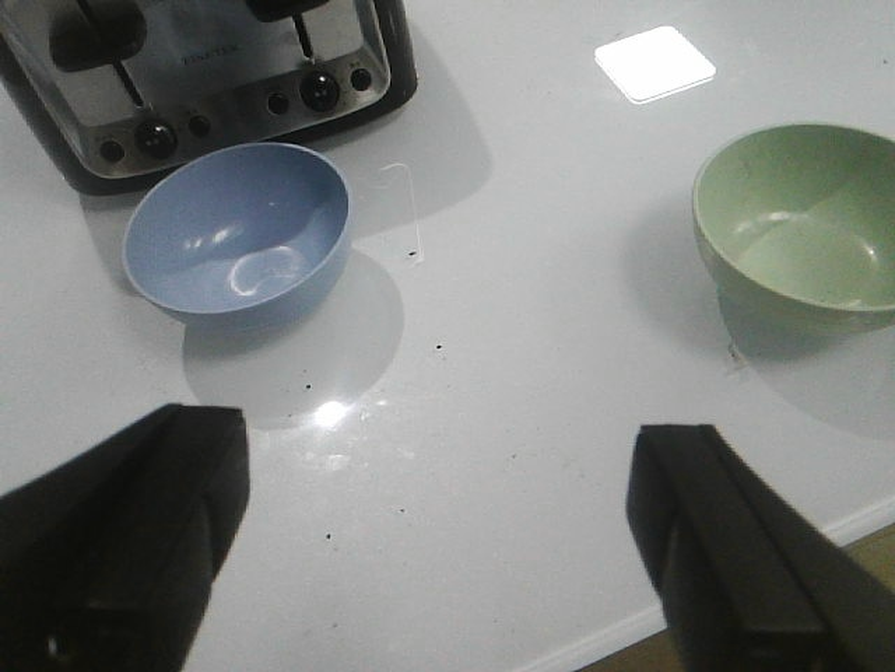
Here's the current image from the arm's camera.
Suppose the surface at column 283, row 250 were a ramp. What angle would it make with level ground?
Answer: ~7 degrees
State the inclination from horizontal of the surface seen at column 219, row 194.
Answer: ~66 degrees
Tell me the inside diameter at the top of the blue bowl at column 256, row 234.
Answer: ~0.129 m
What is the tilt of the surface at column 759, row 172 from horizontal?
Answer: ~69 degrees
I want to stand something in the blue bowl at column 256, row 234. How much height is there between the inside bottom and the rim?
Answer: ~0.051 m
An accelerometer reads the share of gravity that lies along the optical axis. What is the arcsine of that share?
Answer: ~55 degrees
